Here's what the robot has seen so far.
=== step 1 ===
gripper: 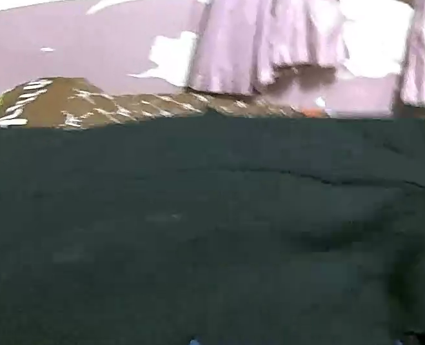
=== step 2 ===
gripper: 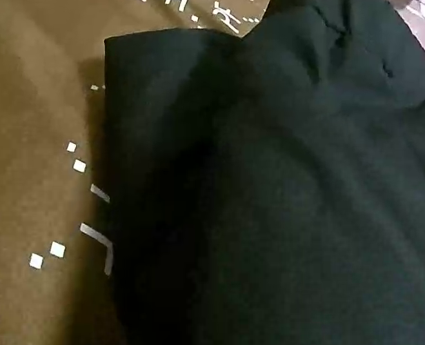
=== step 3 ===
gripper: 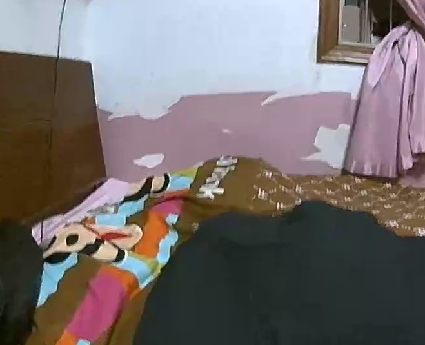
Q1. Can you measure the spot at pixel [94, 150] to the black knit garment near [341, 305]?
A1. roughly 51.3 in

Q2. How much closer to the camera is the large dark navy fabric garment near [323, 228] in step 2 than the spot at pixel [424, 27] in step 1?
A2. 44.3 in

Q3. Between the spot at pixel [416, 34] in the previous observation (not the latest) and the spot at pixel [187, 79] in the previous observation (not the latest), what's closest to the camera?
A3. the spot at pixel [187, 79] in the previous observation (not the latest)

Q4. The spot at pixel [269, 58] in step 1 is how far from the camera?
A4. roughly 44.3 in

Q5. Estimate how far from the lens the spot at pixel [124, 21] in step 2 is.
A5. roughly 8.9 in

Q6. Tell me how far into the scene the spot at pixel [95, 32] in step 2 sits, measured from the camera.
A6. roughly 8.1 in

